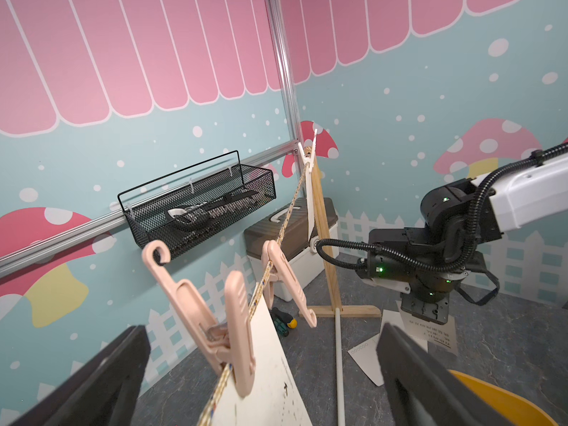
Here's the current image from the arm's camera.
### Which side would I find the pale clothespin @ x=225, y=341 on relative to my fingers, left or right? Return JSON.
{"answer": "left"}

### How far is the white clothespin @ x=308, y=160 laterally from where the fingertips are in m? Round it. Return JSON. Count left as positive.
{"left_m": -0.09}

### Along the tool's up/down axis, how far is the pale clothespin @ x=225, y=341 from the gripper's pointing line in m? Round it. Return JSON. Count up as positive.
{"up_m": -0.01}

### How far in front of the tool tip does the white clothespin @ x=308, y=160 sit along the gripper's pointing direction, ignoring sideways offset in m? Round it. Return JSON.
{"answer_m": 0.38}

